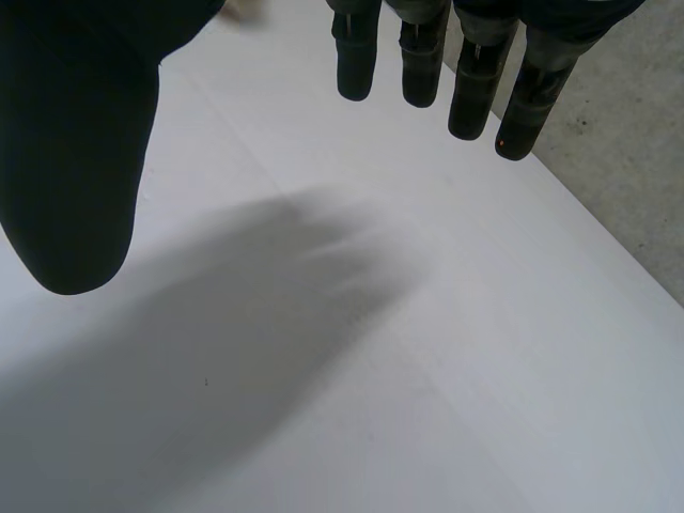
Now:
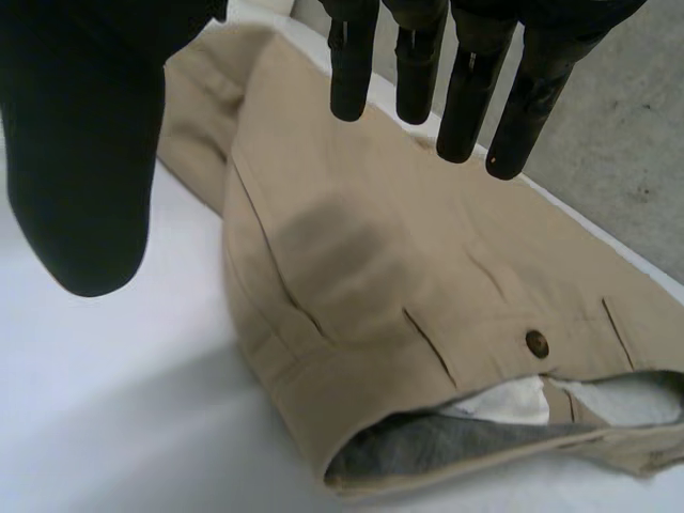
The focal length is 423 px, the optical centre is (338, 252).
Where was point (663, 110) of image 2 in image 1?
[615, 38]
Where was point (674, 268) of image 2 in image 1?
[593, 202]
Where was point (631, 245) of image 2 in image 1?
[559, 175]
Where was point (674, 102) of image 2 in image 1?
[628, 30]
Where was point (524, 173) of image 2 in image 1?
hidden
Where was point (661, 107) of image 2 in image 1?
[614, 34]
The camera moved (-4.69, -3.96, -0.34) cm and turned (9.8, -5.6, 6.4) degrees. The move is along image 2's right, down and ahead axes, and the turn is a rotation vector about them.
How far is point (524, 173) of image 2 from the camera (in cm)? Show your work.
In image 1: hidden, so can't triangulate
Depth ≈ 70.9 cm
